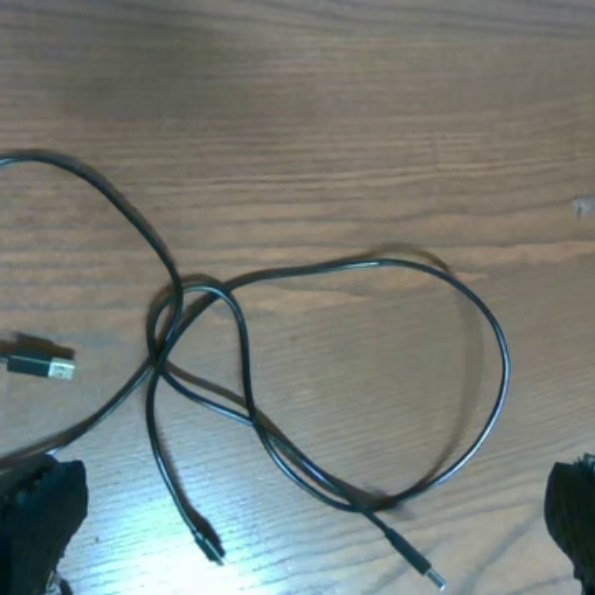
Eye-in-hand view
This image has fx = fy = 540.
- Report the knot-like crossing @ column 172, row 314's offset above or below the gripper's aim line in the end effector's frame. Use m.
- It's 0.08 meters down.
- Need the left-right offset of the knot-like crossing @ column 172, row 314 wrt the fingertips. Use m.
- About 0.09 meters to the left, I think.
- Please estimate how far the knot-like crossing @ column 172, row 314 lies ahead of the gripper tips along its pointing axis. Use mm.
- Roughly 219 millimeters ahead of the tips.
